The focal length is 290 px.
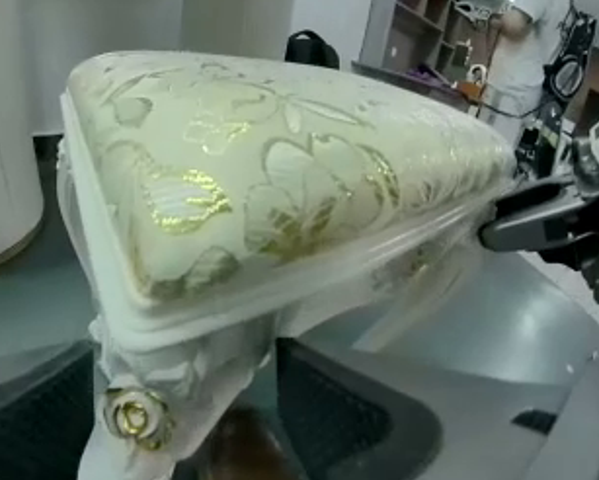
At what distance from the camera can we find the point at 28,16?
316 mm

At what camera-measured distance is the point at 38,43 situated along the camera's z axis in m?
0.364

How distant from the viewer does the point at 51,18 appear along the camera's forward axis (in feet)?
1.147

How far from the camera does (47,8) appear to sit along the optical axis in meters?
0.332

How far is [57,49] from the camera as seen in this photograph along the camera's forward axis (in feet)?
1.298

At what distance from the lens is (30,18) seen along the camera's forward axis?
32.2 centimetres

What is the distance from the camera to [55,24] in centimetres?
36.2

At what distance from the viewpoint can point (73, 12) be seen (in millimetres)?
373

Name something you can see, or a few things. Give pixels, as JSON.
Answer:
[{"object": "stool", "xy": [279, 164]}]
